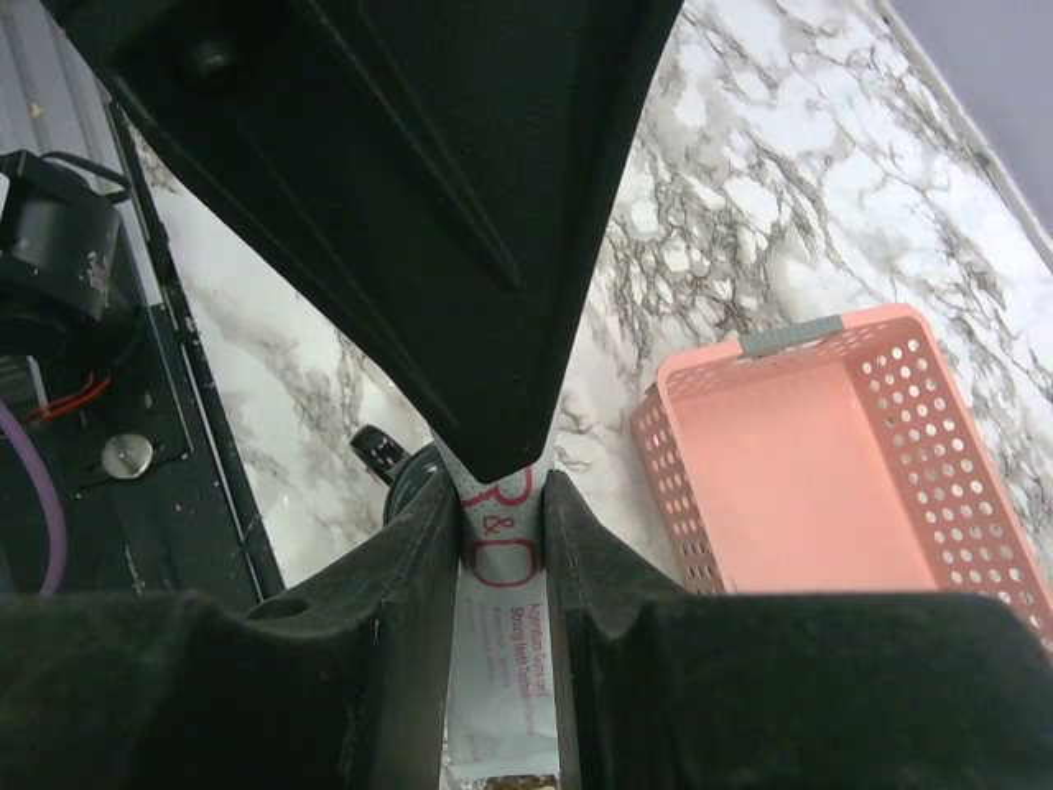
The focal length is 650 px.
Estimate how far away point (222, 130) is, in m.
0.075
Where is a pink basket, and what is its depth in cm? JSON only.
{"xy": [825, 464], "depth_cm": 49.0}
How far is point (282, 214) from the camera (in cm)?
8.0
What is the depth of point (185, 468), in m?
0.416
